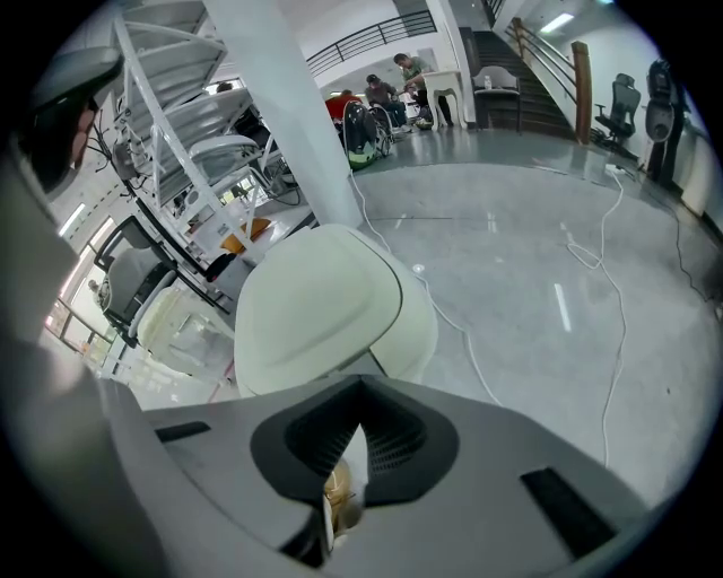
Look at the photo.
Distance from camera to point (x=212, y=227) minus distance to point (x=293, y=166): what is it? 43.1 centimetres
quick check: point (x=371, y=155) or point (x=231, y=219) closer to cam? Point (x=231, y=219)
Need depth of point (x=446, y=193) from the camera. 67.6 centimetres
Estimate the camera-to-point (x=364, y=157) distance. 80.8 centimetres
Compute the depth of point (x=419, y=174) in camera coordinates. 66.5 centimetres
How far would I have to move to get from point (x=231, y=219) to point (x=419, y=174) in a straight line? 85.4 centimetres
